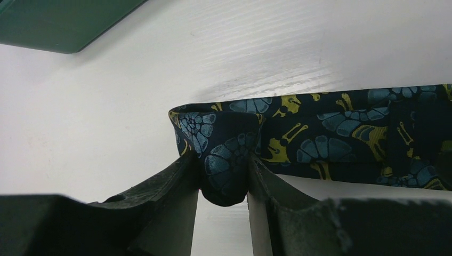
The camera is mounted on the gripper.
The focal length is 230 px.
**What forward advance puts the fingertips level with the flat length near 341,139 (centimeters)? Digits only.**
1.3

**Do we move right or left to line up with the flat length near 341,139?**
right

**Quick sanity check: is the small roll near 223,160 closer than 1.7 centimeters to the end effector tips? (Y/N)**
N

